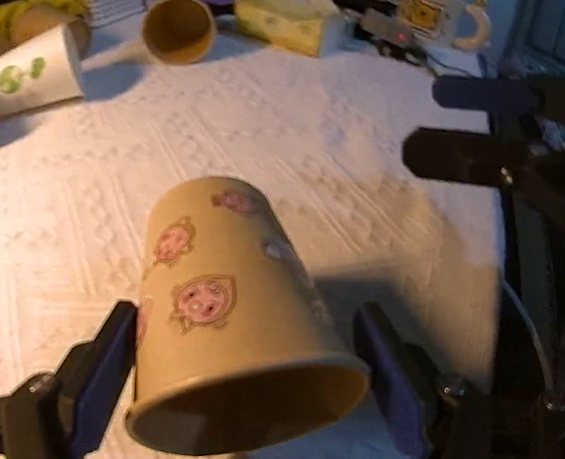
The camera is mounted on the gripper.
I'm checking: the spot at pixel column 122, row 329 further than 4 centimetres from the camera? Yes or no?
Yes

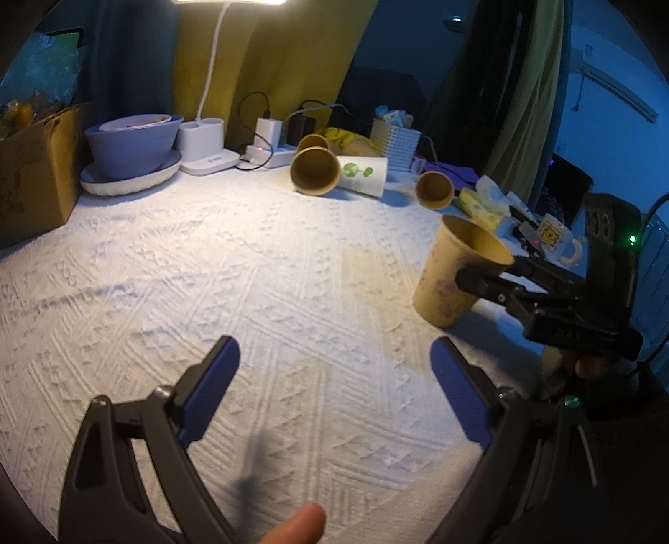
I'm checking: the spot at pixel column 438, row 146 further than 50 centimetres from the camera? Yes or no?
Yes

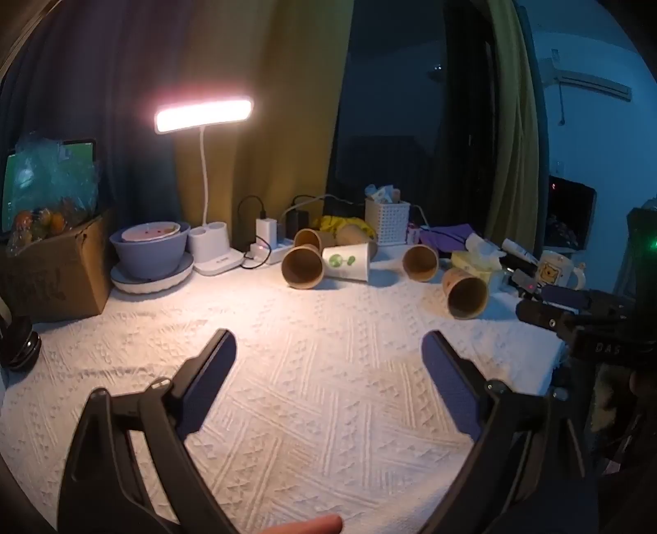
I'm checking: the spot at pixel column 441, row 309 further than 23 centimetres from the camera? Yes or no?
Yes

